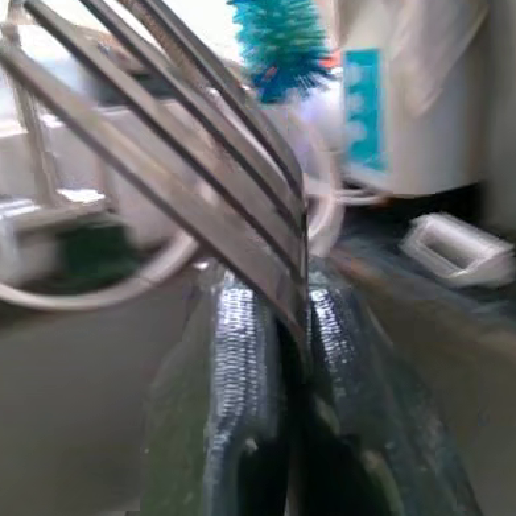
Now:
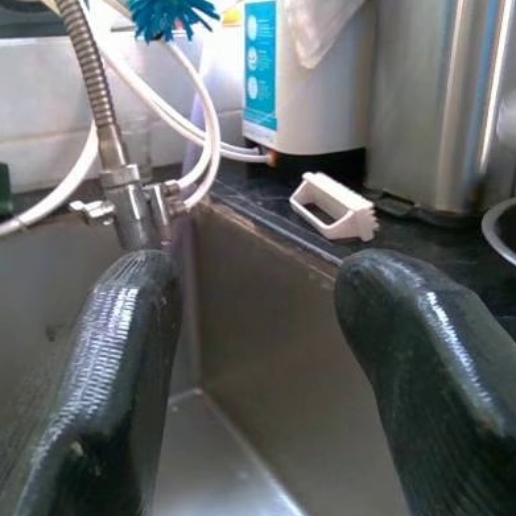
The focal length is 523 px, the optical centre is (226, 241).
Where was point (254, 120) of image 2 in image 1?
[359, 162]
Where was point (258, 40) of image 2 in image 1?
[361, 85]
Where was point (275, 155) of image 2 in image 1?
[387, 196]
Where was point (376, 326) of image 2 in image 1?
on the gripper
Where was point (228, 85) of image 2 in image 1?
[329, 128]
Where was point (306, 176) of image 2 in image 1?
[429, 218]
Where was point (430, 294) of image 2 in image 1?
on the gripper
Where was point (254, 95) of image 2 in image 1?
[360, 138]
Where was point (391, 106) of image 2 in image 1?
[511, 142]
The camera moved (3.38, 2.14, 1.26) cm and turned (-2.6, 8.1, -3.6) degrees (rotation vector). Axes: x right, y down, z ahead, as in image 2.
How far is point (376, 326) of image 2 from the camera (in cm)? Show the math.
Match in image 1: it moves with the camera, so can't triangulate
Depth by eye ≈ 8.5 cm
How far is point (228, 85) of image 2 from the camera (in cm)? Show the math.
Match in image 1: (329, 128)
Lens distortion: small
Corrected for the turn = (329, 128) rotated by (2.6, -8.1, 3.6) degrees = (262, 110)
Shift in x = 262 - 228 = 34 px
Pixels from centre = 262 - 226 = 36 px
Depth = (focal length · move right - pixels from centre · move ahead) / shift = (523 · 3.38 - 36 · 1.26) / 34 = (1767.74 - 45.36) / 34 = 1722.38 / 34 = 50.7 cm
